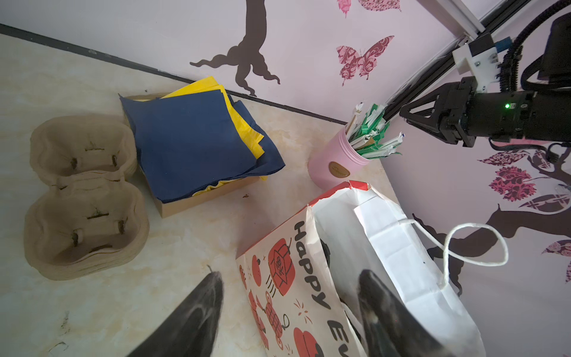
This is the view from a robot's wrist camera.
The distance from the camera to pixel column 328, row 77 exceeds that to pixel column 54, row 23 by 10.6 in.
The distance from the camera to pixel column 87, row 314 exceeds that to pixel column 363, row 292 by 6.6 in.
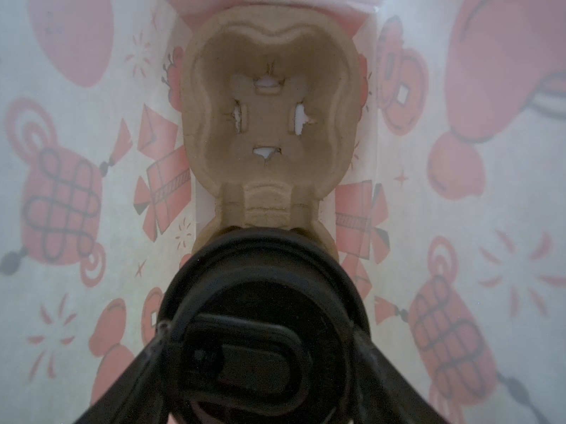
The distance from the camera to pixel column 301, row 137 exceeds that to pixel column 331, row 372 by 2.5 in.
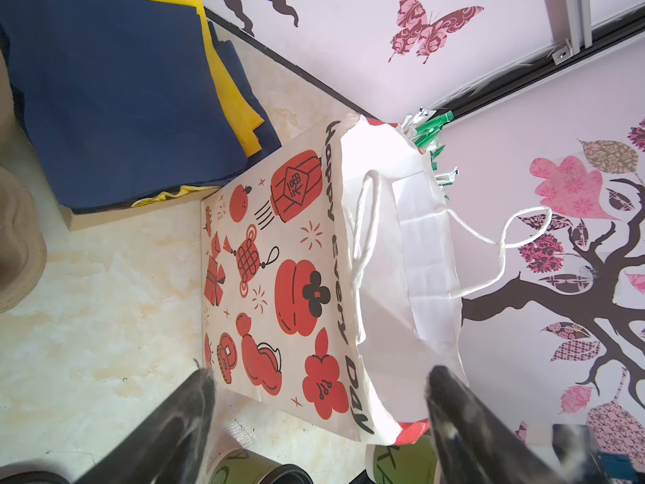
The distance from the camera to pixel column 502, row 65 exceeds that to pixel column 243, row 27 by 7.4 in.
